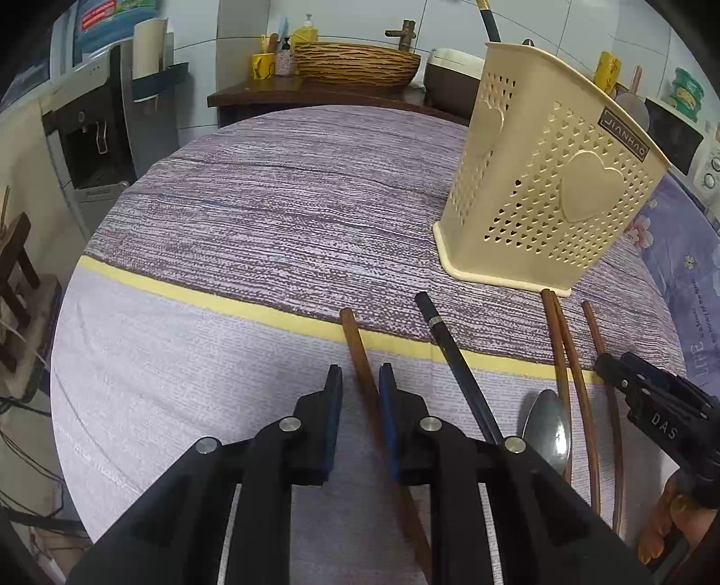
distance from the spot at x=184, y=202 to the spot at x=201, y=106 (m)?
=> roughly 0.728 meters
how far apart the spot at x=531, y=156 and the spot at x=318, y=512
In m, please.
=> roughly 0.192 meters
Please estimate how far the spot at x=290, y=337 lies from the spot at x=426, y=489. In m, please.
=> roughly 0.101 meters
Answer this for the image: the spot at x=426, y=489 closer to the camera than the spot at x=201, y=106? Yes or no?
=> yes
Which sits closer to the camera, the spot at x=318, y=512 or the spot at x=184, y=202, in this frame?
=> the spot at x=318, y=512
